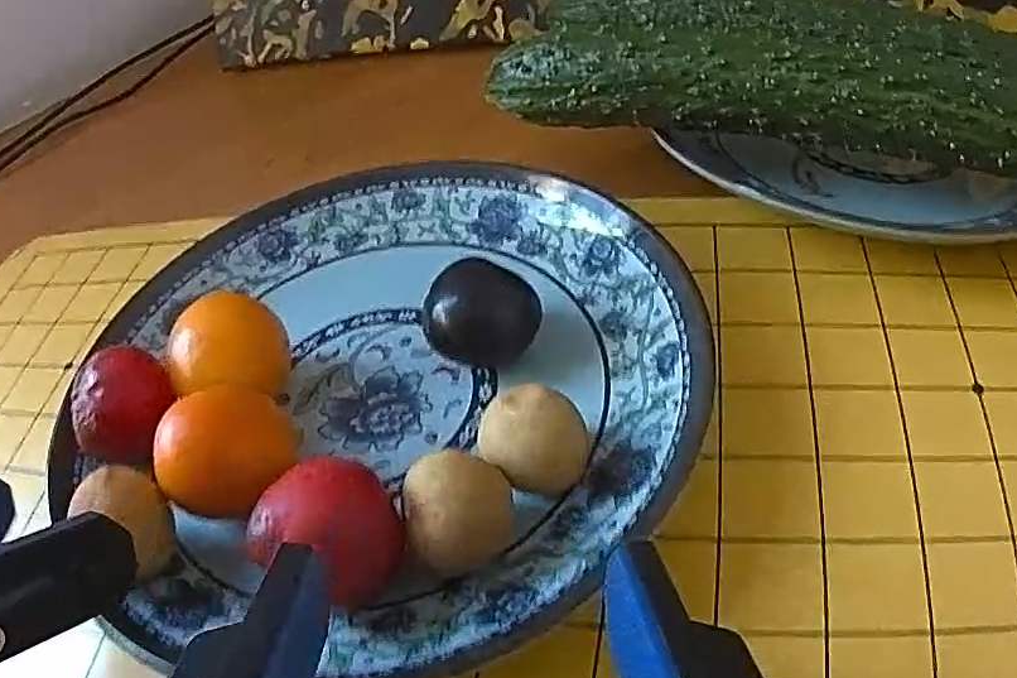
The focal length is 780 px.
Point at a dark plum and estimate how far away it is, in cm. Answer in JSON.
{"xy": [485, 308], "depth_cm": 18.8}
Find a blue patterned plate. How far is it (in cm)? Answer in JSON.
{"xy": [636, 296], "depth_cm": 19.9}
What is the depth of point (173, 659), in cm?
14.3
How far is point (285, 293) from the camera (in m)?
0.239
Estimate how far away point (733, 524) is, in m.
0.162
